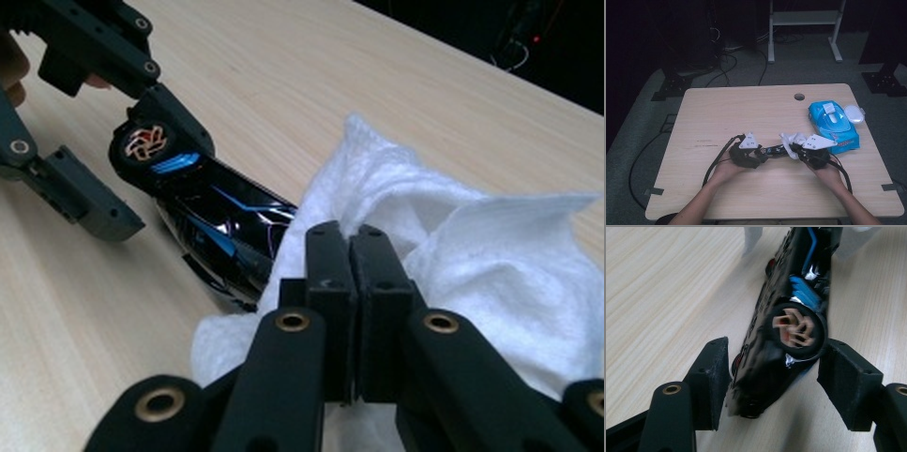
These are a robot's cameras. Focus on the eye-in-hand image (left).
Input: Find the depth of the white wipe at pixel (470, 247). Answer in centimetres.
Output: approx. 12.0 cm
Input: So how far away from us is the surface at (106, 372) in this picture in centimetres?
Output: approx. 15.5 cm
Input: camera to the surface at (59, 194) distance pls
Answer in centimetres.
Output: approx. 15.2 cm
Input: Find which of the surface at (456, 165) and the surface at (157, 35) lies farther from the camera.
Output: the surface at (157, 35)
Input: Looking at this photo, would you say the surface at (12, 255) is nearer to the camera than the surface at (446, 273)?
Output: no
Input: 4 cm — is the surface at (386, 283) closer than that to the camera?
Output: no
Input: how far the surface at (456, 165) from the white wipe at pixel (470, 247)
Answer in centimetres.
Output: approx. 18.4 cm
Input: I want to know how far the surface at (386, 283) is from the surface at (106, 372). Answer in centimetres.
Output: approx. 12.9 cm
